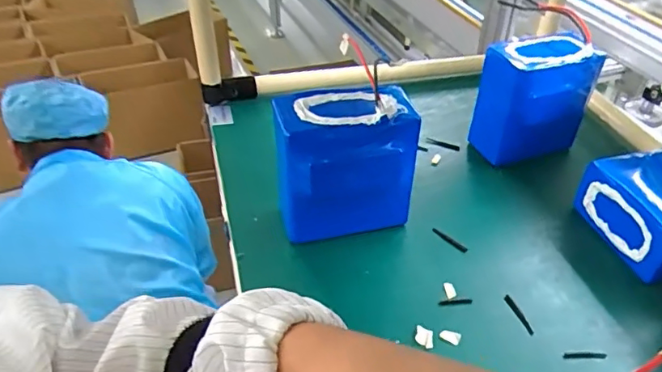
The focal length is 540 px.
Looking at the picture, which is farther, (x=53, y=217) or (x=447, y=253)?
(x=53, y=217)

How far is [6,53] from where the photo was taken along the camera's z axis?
2.345 meters

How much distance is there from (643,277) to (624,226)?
61mm

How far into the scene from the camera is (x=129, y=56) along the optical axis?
2.457m

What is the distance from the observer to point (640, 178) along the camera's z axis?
62.8 centimetres

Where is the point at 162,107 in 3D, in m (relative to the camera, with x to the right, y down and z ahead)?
(-0.614, -0.284, 2.072)

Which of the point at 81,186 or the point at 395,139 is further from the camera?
the point at 81,186

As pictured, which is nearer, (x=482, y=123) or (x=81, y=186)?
(x=482, y=123)

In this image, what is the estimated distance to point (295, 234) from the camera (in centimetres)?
62.5

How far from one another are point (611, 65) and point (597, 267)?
1.102 meters

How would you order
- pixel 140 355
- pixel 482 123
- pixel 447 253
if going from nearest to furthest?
pixel 140 355, pixel 447 253, pixel 482 123

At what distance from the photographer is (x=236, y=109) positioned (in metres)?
0.857

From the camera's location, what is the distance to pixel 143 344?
283 mm

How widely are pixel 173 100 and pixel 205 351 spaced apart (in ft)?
6.382

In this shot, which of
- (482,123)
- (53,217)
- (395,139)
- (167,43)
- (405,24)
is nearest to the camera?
(395,139)

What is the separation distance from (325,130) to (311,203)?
92 mm

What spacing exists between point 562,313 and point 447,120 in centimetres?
38.8

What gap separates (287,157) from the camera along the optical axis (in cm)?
55.2

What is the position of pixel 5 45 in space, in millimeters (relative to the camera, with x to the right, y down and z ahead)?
(-1316, -566, 2366)

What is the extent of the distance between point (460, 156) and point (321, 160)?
295 millimetres

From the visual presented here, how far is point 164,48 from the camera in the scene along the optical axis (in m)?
2.438

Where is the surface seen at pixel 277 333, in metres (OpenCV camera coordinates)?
(-0.022, 0.061, 0.224)

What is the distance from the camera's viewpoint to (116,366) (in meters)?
0.280
